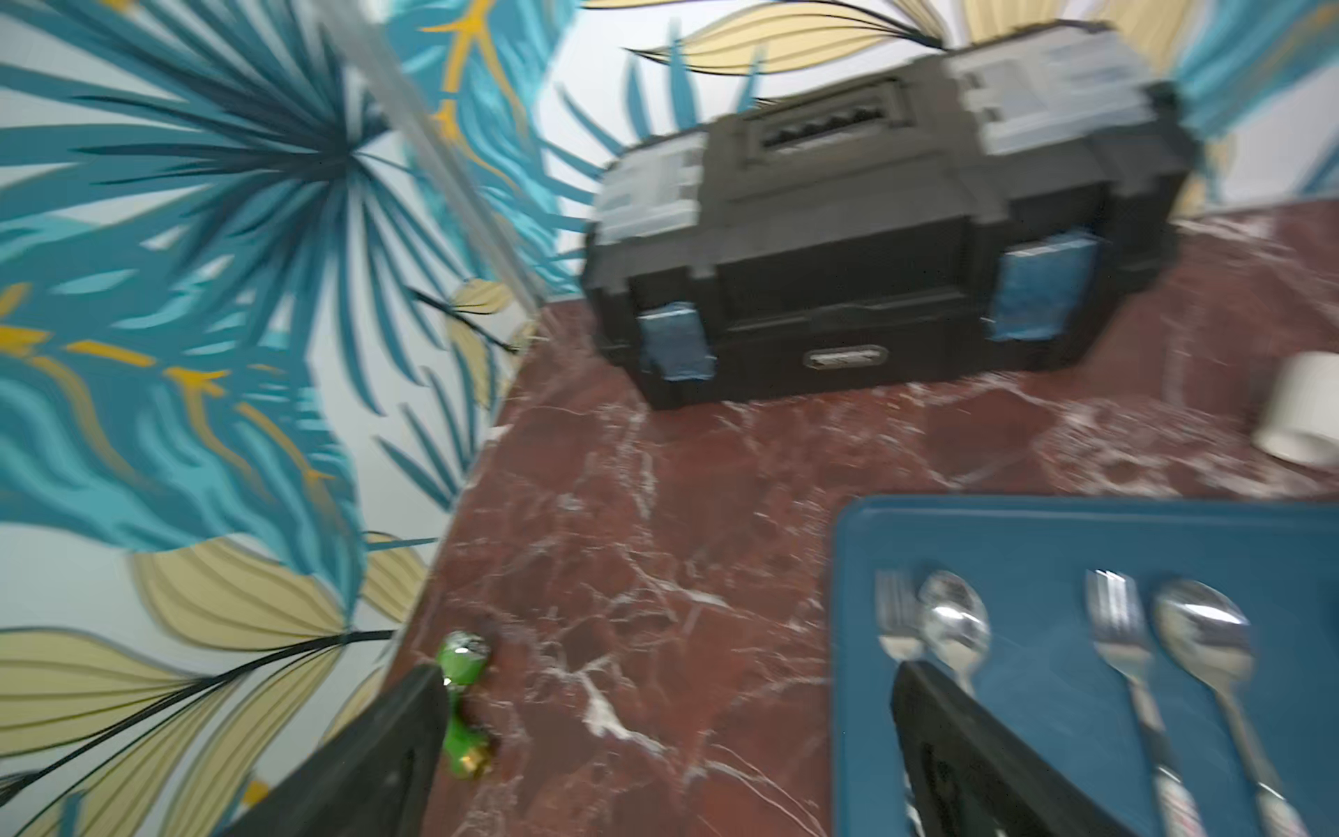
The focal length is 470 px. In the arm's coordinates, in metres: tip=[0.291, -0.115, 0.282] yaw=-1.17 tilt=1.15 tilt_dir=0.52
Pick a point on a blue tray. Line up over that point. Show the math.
Blue tray: at (1020, 545)
Where the gripper would land: (776, 767)
Error right in the image ~ 0.185 m
Error up in the image ~ 0.115 m
Image right, in the arm's axes = (cos(yaw), sin(yaw)) = (cos(-1.17), sin(-1.17)) = (0.390, -0.921)
Image up, in the arm's axes = (-sin(yaw), cos(yaw)) = (0.921, 0.390)
Move = error right * image right + error up * image up = 0.185 * (0.390, -0.921) + 0.115 * (0.921, 0.390) = (0.178, -0.126) m
Goal = tip + move = (0.291, -0.115) + (0.178, -0.126) = (0.469, -0.241) m
Distance to move = sqrt(0.178**2 + (-0.126)**2) = 0.218 m
Lined up before moving (within 0.02 m)? 0.218 >= 0.02, so no
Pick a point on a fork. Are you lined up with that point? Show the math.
Fork: at (1113, 594)
Where the gripper would land: (776, 767)
Error right in the image ~ 0.218 m
Error up in the image ~ 0.076 m
Image right, in the arm's axes = (cos(yaw), sin(yaw)) = (cos(-1.17), sin(-1.17)) = (0.390, -0.921)
Image up, in the arm's axes = (-sin(yaw), cos(yaw)) = (0.921, 0.390)
Move = error right * image right + error up * image up = 0.218 * (0.390, -0.921) + 0.076 * (0.921, 0.390) = (0.155, -0.171) m
Goal = tip + move = (0.291, -0.115) + (0.155, -0.171) = (0.446, -0.286) m
Distance to move = sqrt(0.155**2 + (-0.171)**2) = 0.231 m
Lined up (within 0.02 m)? 0.231 >= 0.02, so no
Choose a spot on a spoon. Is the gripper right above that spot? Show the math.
Spoon: at (1201, 626)
Where the gripper would land: (776, 767)
Error right in the image ~ 0.247 m
Error up in the image ~ 0.054 m
Image right, in the arm's axes = (cos(yaw), sin(yaw)) = (cos(-1.17), sin(-1.17)) = (0.390, -0.921)
Image up, in the arm's axes = (-sin(yaw), cos(yaw)) = (0.921, 0.390)
Move = error right * image right + error up * image up = 0.247 * (0.390, -0.921) + 0.054 * (0.921, 0.390) = (0.146, -0.206) m
Goal = tip + move = (0.291, -0.115) + (0.146, -0.206) = (0.437, -0.321) m
Distance to move = sqrt(0.146**2 + (-0.206)**2) = 0.252 m
Lined up (within 0.02 m)? 0.252 >= 0.02, so no
